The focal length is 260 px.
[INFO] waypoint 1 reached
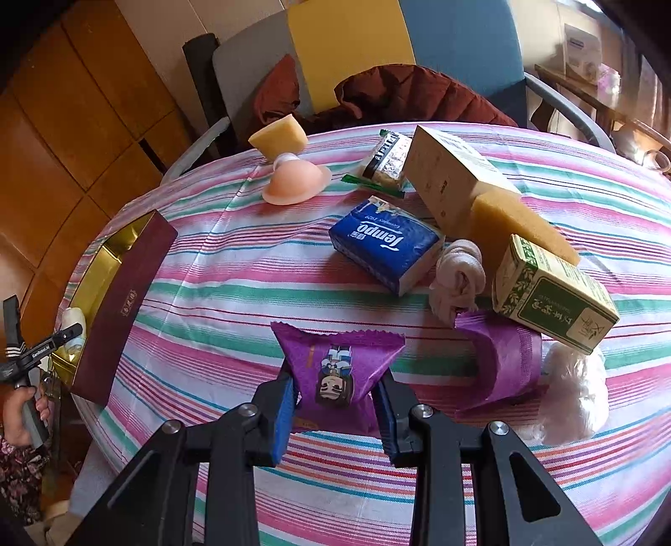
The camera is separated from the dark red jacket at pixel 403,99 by 40 centimeters.
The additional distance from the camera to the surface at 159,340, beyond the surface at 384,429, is 14 centimeters.
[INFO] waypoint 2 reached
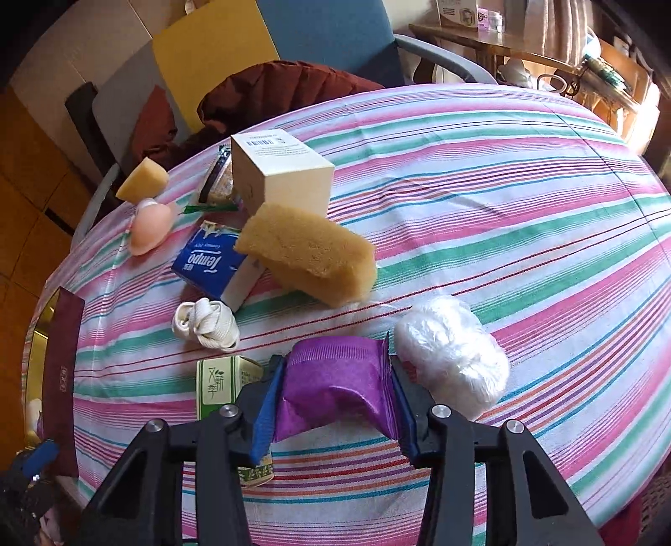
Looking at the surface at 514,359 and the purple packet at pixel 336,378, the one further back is the surface at 514,359.
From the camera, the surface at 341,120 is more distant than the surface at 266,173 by 13 centimeters.
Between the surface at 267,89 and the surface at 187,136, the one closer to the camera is the surface at 267,89.
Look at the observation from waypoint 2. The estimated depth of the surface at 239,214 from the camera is 22 centimeters.
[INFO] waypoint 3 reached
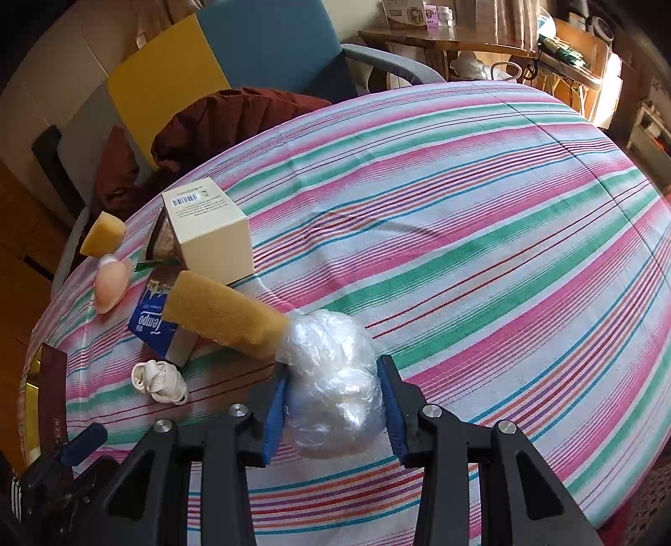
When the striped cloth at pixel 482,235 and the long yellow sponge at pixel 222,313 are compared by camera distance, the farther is the striped cloth.
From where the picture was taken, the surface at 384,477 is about 11 centimeters away.
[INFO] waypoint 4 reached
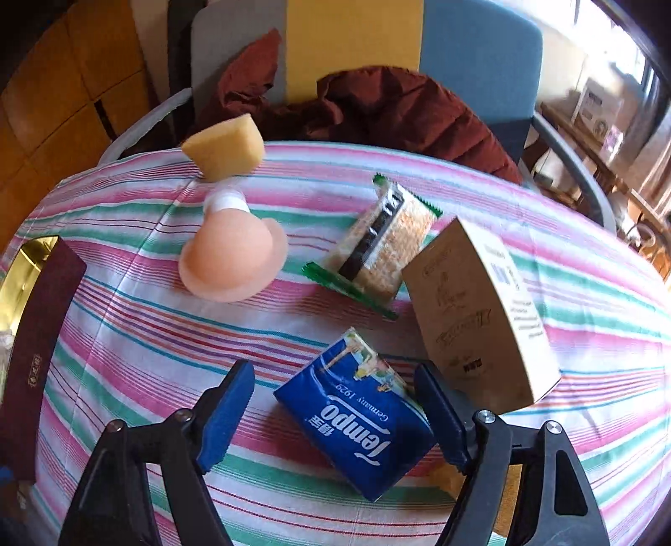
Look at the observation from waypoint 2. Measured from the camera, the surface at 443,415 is 7 centimeters away.
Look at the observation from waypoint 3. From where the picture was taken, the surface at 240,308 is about 12 centimeters away.
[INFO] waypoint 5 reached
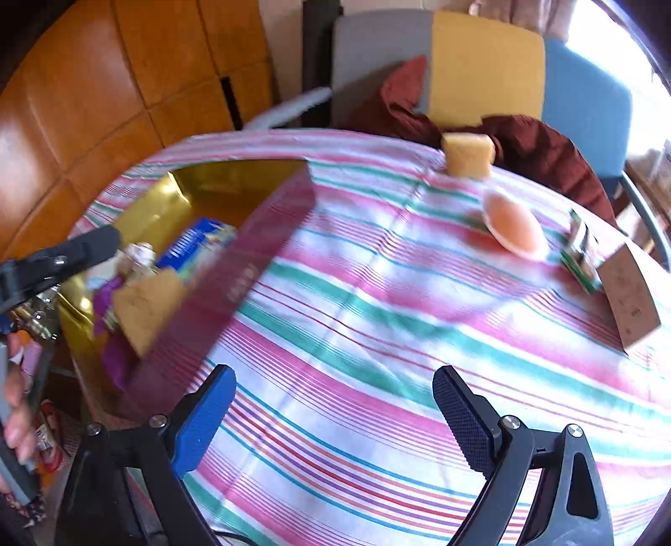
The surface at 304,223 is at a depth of 25 centimeters.
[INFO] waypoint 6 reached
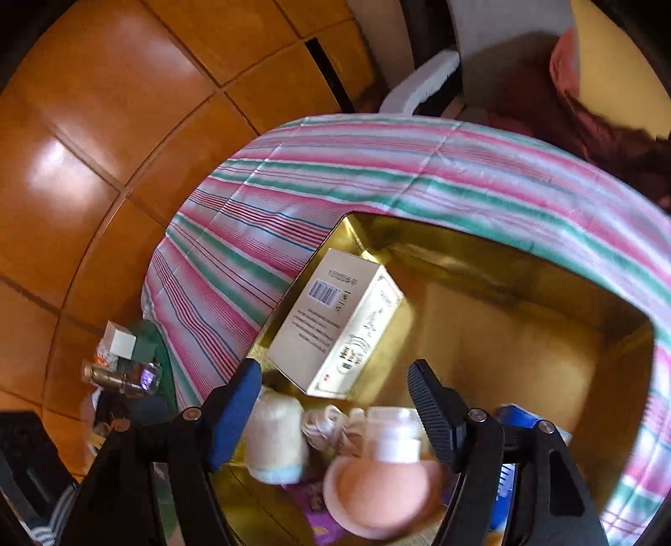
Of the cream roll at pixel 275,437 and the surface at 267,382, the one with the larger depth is the surface at 267,382.
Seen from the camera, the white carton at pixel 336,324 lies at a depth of 17 centimeters.
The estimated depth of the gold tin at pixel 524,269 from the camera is 14 centimeters.
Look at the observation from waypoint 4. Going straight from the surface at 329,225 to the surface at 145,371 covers 17 centimeters.
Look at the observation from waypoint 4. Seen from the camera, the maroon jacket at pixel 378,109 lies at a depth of 34 centimeters.
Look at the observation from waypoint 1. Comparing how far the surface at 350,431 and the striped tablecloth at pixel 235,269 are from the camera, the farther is the striped tablecloth at pixel 235,269.
